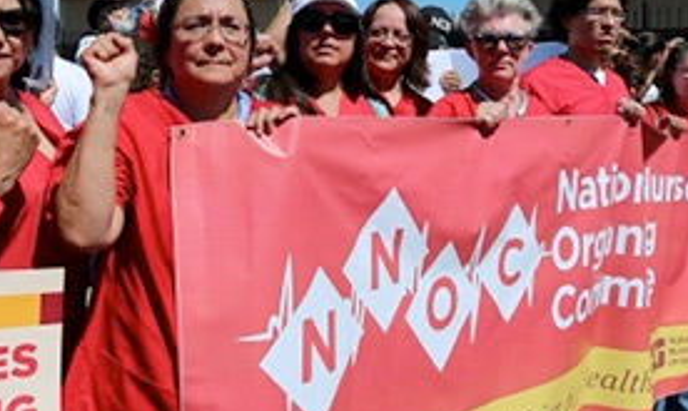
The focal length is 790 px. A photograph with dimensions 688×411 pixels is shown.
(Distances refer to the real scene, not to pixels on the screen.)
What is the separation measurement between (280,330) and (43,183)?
29.5 inches

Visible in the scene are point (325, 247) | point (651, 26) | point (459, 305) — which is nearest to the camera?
point (325, 247)

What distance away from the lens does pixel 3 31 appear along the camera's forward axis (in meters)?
2.03

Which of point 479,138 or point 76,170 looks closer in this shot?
point 76,170

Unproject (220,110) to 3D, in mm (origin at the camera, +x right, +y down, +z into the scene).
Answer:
(-331, -253, 2078)

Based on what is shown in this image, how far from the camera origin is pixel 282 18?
338 centimetres

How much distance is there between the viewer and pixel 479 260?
2575mm

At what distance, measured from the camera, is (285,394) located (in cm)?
189

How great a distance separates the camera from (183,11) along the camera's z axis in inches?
78.2

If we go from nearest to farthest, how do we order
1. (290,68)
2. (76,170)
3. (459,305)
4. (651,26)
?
(76,170) < (459,305) < (290,68) < (651,26)

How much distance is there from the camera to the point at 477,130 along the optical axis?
256 cm

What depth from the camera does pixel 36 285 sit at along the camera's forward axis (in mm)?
1334

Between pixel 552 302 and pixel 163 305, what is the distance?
1587 mm

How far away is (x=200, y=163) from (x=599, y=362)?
2.02m

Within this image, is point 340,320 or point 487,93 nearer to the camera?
point 340,320

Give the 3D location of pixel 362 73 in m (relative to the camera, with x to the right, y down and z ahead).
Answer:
(0.06, -0.51, 3.06)

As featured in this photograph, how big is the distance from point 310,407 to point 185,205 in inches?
24.0

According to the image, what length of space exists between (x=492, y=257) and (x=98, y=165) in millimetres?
1423

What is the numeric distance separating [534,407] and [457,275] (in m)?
0.65

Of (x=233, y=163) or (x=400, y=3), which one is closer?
(x=233, y=163)

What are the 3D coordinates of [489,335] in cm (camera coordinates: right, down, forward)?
(44, 40, 262)

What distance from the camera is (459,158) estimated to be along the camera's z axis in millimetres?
2503

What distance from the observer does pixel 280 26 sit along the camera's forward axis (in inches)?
133
